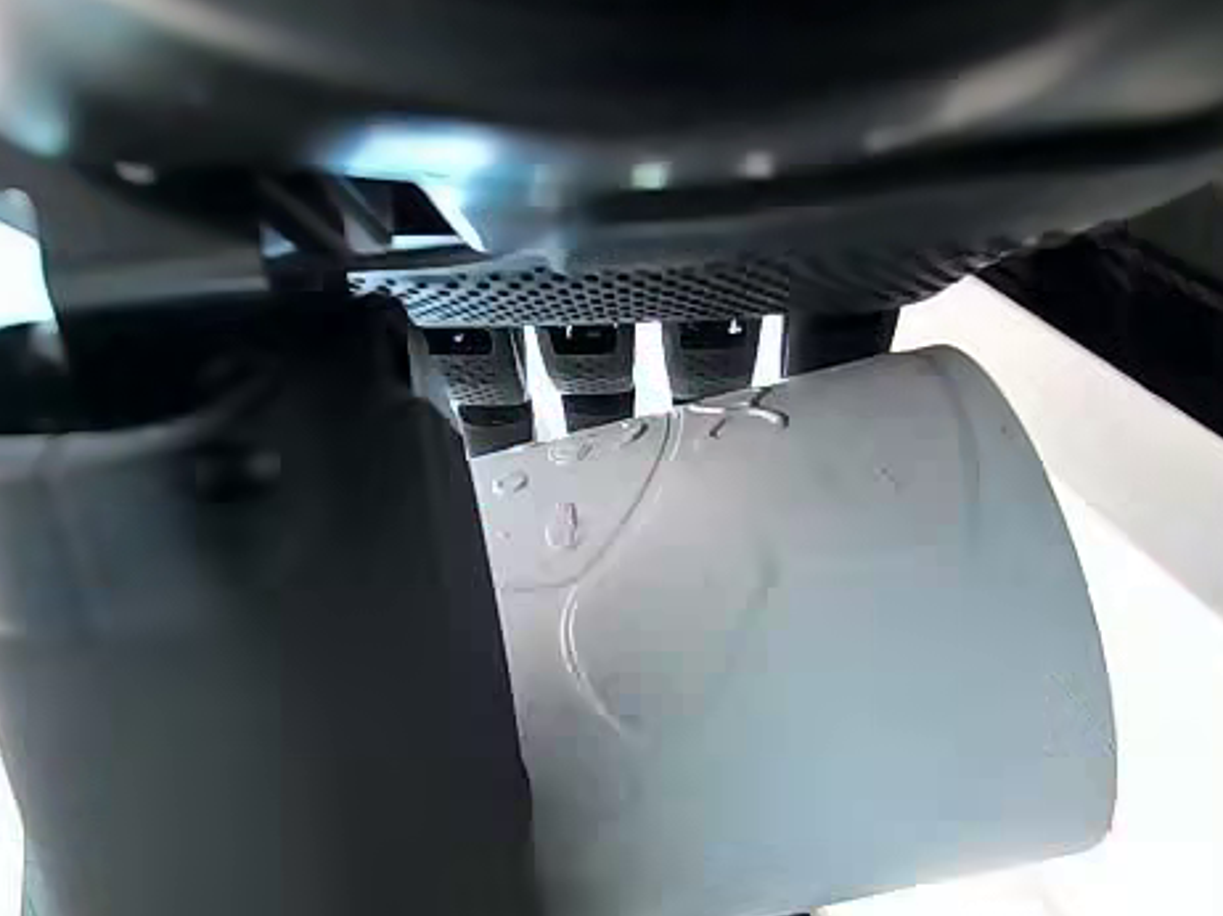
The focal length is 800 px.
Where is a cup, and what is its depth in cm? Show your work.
Pixel: (832, 679)
Opposite edges: (735, 395), (848, 898)
Size in pixels = √((848 - 735)² + (898 - 395)²) = 516 px
Actual size ≈ 5.9 cm
Depth = focal length · actual size / size in pixels = 800 · 5.9 / 516 = 9.1 cm
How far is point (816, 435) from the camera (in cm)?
9.6
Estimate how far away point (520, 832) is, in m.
0.072
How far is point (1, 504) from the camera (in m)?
0.044
